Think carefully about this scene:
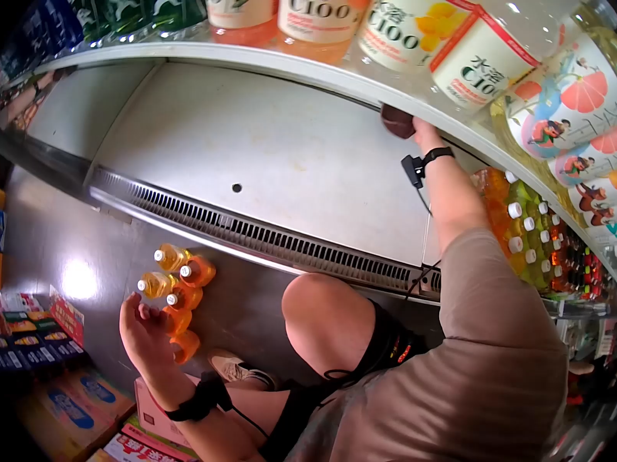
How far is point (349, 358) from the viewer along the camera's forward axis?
398 mm

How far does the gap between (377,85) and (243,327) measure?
841 millimetres

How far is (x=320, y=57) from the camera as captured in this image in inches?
6.16

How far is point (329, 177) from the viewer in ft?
1.72

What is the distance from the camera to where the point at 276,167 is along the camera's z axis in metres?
0.51

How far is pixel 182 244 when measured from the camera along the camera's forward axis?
0.82 meters

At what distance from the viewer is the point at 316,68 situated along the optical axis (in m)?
0.15

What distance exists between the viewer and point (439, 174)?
1.230ft

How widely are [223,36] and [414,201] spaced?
1.772ft

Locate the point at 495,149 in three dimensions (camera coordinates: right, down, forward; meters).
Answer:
(0.178, -0.077, 0.165)

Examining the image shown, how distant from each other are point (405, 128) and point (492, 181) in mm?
246

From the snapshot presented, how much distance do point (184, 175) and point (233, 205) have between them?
0.17 metres

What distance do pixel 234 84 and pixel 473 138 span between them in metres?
0.61

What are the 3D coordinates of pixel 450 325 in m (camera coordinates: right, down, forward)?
(0.156, 0.109, 0.216)

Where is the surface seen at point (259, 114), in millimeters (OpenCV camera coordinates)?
(-127, -292, 536)

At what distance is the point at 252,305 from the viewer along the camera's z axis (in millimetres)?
802

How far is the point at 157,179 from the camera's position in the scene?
52.0 centimetres

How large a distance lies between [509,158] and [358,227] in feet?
1.20
